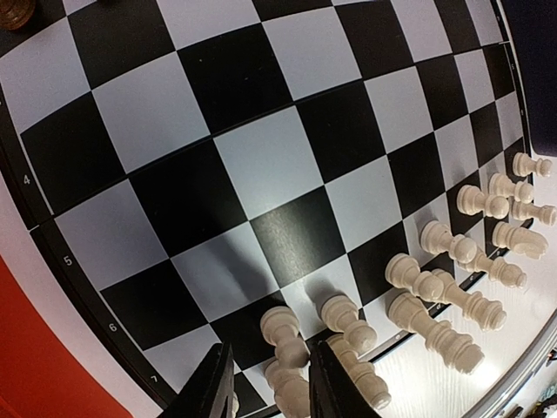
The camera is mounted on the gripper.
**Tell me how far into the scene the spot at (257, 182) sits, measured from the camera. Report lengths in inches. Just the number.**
4.1

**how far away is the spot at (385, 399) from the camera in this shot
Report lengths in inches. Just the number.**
3.6

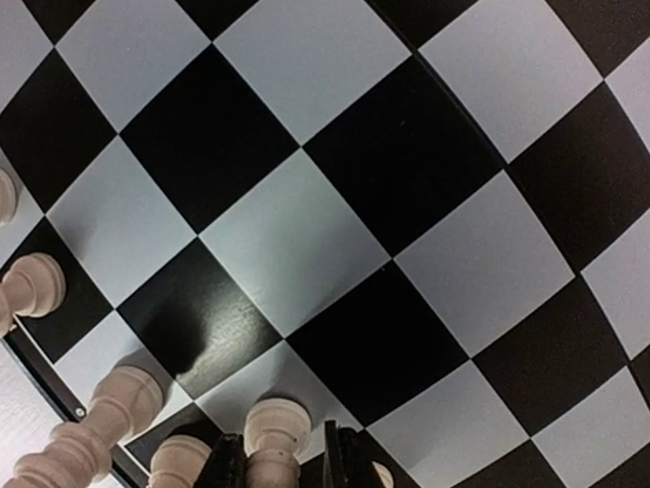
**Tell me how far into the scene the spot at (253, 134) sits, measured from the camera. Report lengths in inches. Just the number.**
4.0

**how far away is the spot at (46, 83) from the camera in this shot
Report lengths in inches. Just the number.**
4.0

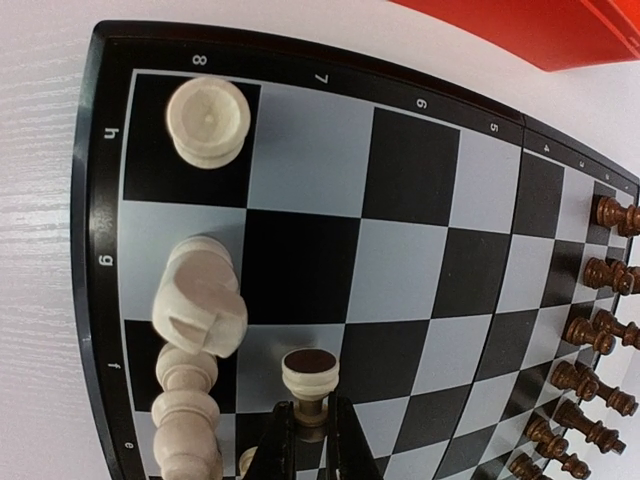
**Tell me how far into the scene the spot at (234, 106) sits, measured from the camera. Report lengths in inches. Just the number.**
2.0

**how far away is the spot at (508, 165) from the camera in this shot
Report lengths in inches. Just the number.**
4.3

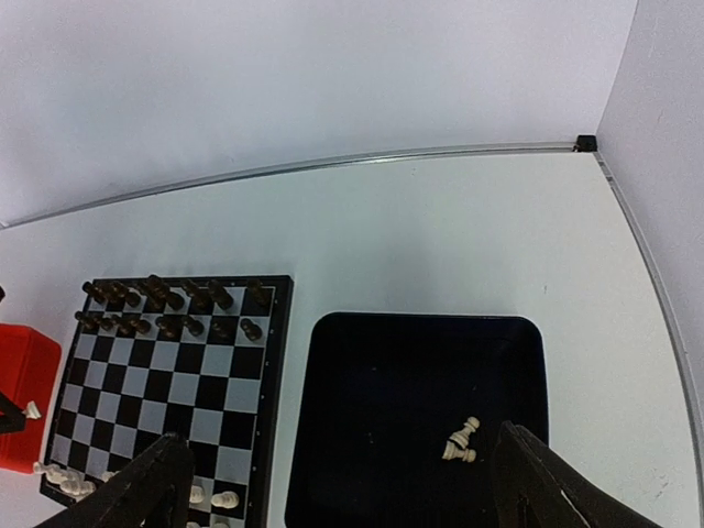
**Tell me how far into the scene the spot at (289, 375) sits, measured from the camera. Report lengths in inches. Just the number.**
13.3

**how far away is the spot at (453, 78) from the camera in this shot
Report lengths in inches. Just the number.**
15.8

